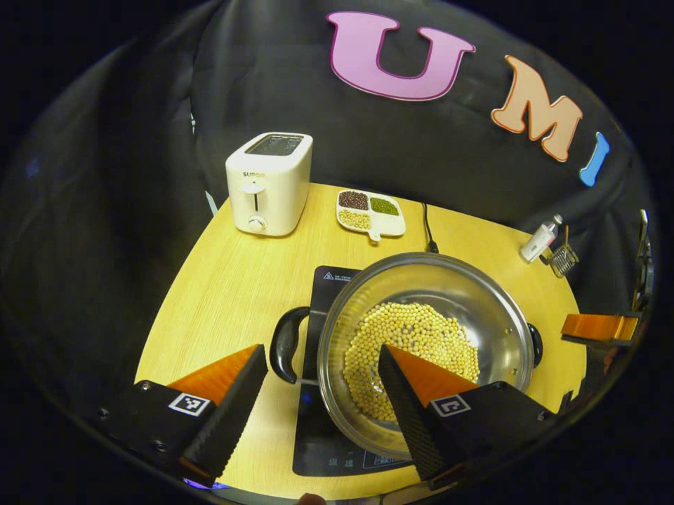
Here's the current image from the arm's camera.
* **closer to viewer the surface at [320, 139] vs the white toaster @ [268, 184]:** the white toaster @ [268, 184]
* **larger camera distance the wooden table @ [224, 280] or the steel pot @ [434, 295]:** the wooden table
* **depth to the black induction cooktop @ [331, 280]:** 12.2in
